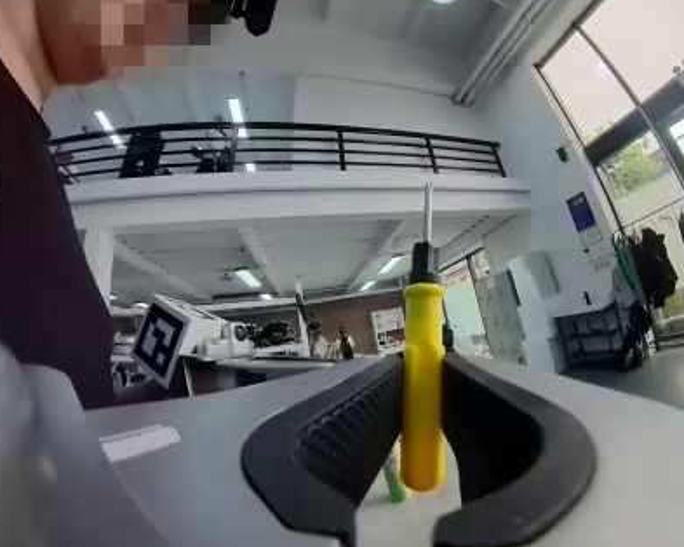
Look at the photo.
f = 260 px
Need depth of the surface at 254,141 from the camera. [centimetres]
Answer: 311.5 cm
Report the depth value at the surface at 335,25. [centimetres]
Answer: 329.4 cm
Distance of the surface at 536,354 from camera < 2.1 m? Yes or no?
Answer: no
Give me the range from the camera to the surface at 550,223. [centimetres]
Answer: 271.3 cm
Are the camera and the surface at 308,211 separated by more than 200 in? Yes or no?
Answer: no
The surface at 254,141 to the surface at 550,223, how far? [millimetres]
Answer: 4033 mm
